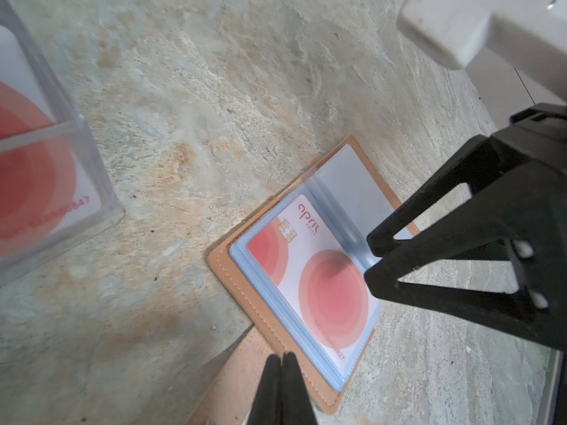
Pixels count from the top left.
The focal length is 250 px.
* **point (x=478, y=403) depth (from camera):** 19.2 cm
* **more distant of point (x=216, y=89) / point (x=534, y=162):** point (x=216, y=89)
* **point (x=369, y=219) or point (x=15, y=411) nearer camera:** point (x=15, y=411)
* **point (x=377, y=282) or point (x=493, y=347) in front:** point (x=377, y=282)
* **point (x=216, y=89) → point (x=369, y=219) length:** 13.4 cm
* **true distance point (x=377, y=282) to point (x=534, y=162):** 7.5 cm
